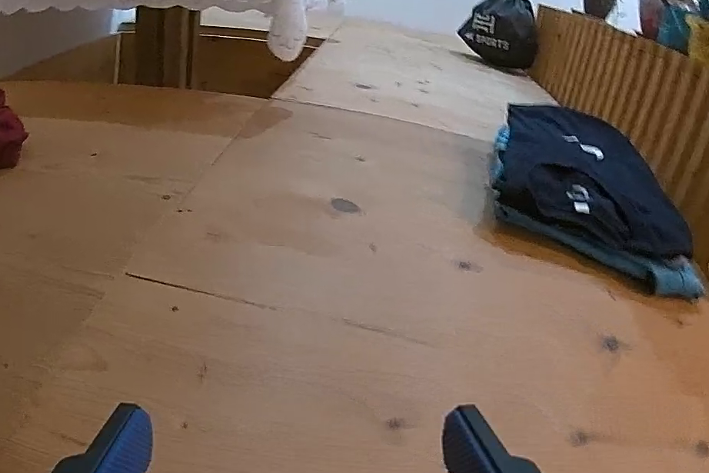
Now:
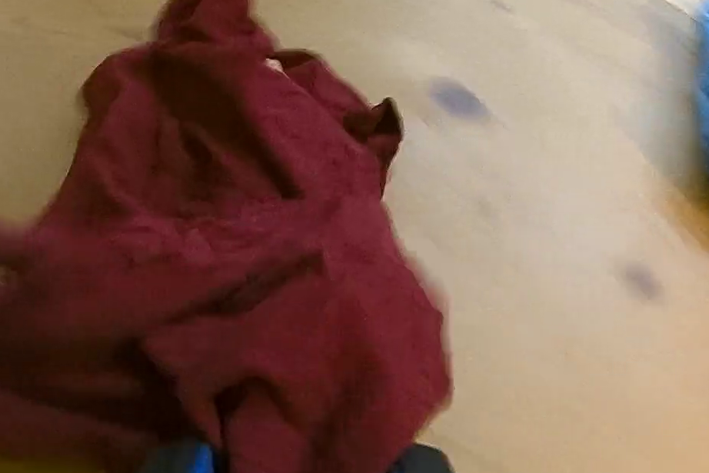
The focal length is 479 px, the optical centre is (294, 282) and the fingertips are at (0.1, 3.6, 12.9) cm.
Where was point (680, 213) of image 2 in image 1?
[484, 238]
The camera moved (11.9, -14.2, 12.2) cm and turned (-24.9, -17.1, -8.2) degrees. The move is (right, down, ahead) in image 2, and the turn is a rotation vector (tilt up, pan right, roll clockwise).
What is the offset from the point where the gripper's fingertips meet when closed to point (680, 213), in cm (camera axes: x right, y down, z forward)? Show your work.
Same point in image 1: (484, 238)
Lens distortion: too large to triangulate
Depth ≈ 21.6 cm
Right of the camera ≈ 23.3 cm
Down from the camera ≈ -4.1 cm
From the fingertips = (right, down, depth) − fingertips = (23.3, -4.1, 21.6) − (0.1, 3.6, 12.9) = (23.2, -7.7, 8.7) cm
Would closing now pinch that exact spot? no
